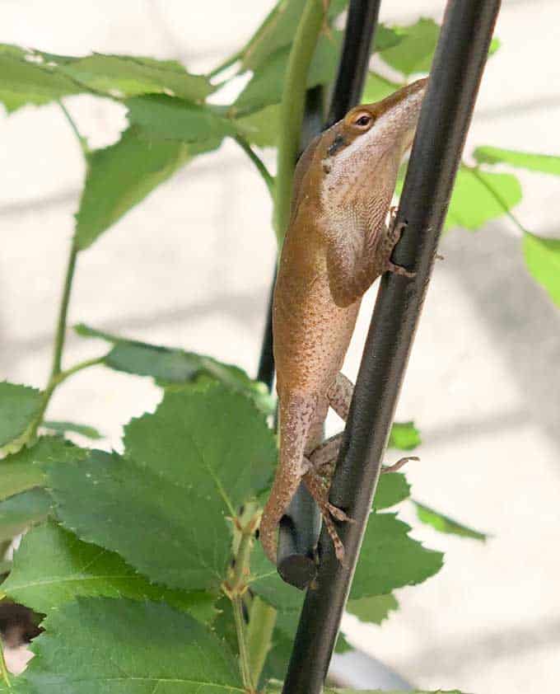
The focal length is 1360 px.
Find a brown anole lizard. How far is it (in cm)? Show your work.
Pixel: (332, 287)
Edge pixels: (273, 560), (368, 105)
Size in pixels = √((368 − 273)² + (560 − 105)²) = 465 px
Real size ≈ 7.2 cm
Distance from the camera = focal length × real size ÷ size in pixels = 1360 × 7.2 ÷ 465 = 21.1 cm
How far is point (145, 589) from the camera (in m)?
0.21
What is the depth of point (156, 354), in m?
0.30
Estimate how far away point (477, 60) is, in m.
0.14
